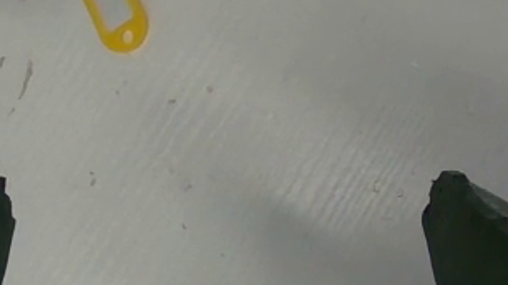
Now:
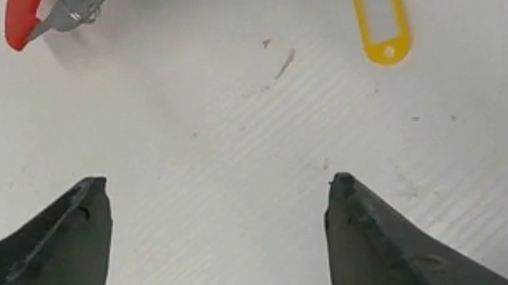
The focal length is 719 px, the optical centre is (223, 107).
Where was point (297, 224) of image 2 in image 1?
[77, 254]
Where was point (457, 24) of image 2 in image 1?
out of view
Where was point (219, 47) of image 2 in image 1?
out of view
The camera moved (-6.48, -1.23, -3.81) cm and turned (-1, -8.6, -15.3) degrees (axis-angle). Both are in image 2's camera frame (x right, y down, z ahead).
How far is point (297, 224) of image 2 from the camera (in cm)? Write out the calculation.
Same point in image 1: (77, 254)
Lens distortion: small
With the camera's turn undone = (77, 254) rotated by (1, 8.6, 15.3) degrees = (155, 210)
Shift in x = 155 − 297 = -142 px
Pixels from centre = 155 − 223 = -68 px
Depth = (focal length × move right − pixels from centre × move ahead) / shift = (719 × (-6.48) − (-68) × (-3.81)) / (-142) = (-4659.12 − 259.08) / (-142) = -4918.2 / (-142) = 34.6 cm
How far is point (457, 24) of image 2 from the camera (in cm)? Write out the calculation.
Same point in image 1: out of view, so can't triangulate
Estimated depth ≈ 33.5 cm
